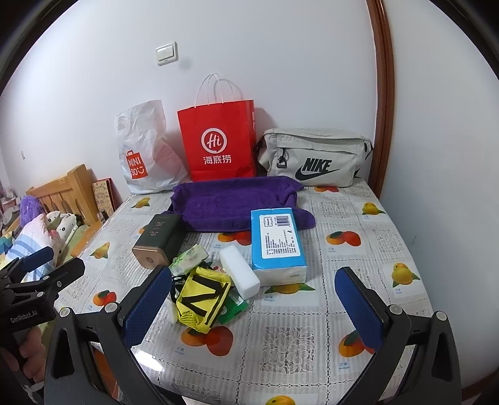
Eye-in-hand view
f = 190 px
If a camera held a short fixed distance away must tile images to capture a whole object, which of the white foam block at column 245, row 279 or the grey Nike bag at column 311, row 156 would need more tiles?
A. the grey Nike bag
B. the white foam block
A
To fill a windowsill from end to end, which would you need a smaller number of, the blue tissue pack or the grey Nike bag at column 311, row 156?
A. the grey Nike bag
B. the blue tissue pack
A
